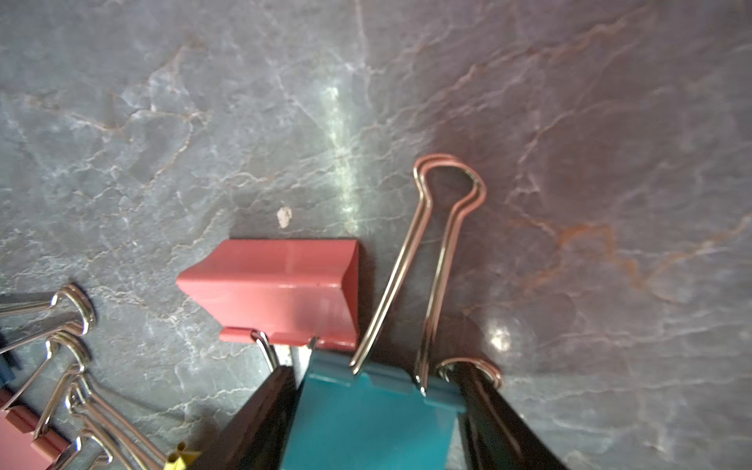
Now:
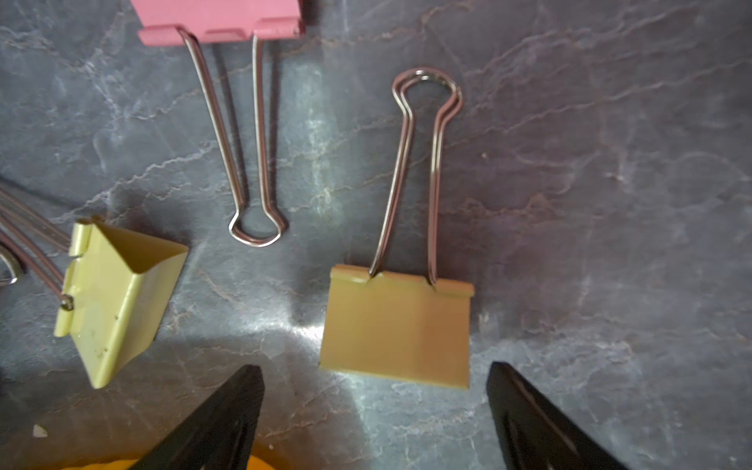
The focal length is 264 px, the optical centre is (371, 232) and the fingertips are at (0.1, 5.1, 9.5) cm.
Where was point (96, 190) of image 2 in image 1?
[176, 401]
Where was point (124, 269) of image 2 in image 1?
out of view
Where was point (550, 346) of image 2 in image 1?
out of view
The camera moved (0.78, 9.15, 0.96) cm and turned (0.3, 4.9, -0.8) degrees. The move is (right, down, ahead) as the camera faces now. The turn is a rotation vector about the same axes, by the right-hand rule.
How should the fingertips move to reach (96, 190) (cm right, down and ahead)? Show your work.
Match in image 1: (176, 401)
Lens distortion: small
Without the rotation = (176, 401) rotated by (-0.3, -4.9, 0.8) degrees = (135, 412)
Shift in y = 412 − 190 = 222 px
Pixels from centre = 412 − 232 = 180 px
Depth = (focal length × move down − pixels from centre × move ahead) / shift = (264 × 9.15 − 180 × 0.96) / 222 = (2415.6 − 172.8) / 222 = 2242.8 / 222 = 10.1 cm
Right of the camera = (x − centre x) × depth / focal length = (96 − 371) × 10.1 / 264 = -10.5 cm
Down from the camera = (y − centre y) × depth / focal length = (190 − 232) × 10.1 / 264 = -1.6 cm
Offset = (right, down, depth) − fingertips = (-10.5, -1.6, 10.1) − (0.1, 5.1, 9.5) = (-10.6, -6.7, 0.6) cm
If I closed now, would that point be between the fingertips? no
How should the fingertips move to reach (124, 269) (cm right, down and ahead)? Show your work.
Match in image 1: out of view, so can't triangulate
Estimated depth ≈ 9.0 cm
Right of the camera = (x − centre x) × depth / focal length = (124 − 371) × 9.0 / 264 = -8.4 cm
Down from the camera = (y − centre y) × depth / focal length = (269 − 232) × 9.0 / 264 = 1.3 cm
Offset = (right, down, depth) − fingertips = (-8.4, 1.3, 9.0) − (0.1, 5.1, 9.5) = (-8.5, -3.8, -0.5) cm
If I closed now, would that point be between the fingertips? no
